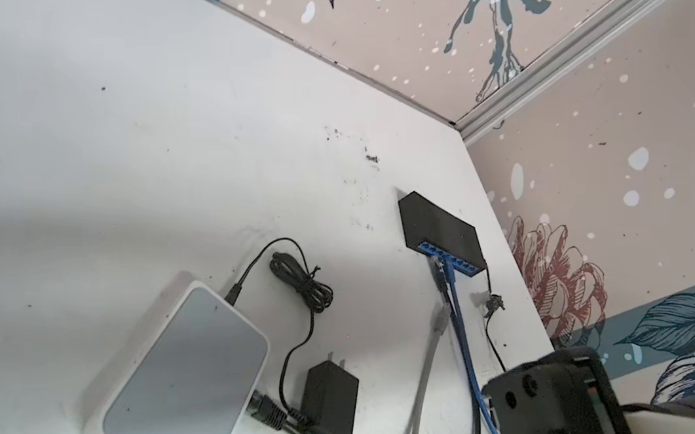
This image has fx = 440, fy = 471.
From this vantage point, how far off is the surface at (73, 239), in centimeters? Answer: It's roughly 27.1 centimeters from the lens.
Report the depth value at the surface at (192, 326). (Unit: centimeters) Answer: Estimated at 27.2 centimeters.
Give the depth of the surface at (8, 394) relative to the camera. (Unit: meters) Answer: Its depth is about 0.214 meters.
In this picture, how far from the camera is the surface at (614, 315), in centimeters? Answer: Roughly 72.2 centimeters.
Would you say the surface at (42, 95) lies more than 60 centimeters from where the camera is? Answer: no
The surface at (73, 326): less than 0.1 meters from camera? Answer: no
